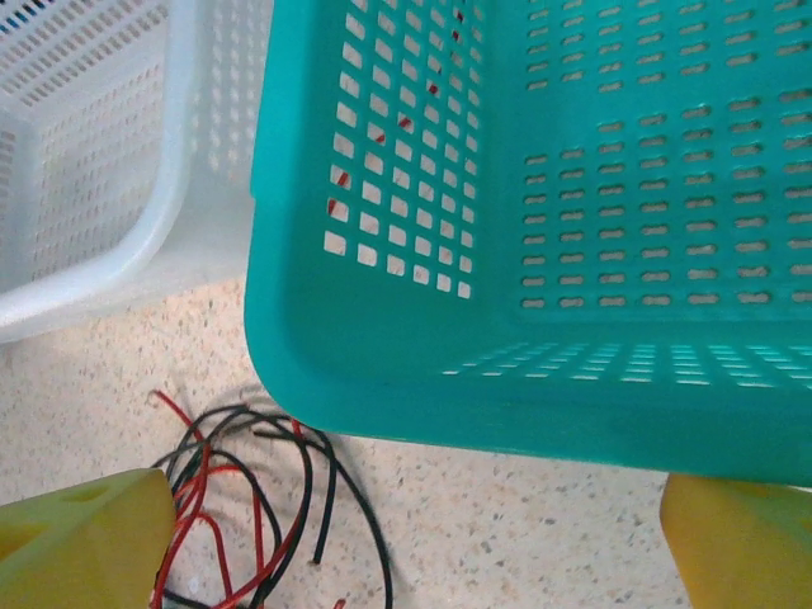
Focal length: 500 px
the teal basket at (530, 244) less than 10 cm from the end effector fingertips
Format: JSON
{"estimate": false}
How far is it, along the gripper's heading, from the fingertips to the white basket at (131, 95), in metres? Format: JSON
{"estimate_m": 0.32}
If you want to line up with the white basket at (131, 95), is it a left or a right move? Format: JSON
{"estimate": "left"}
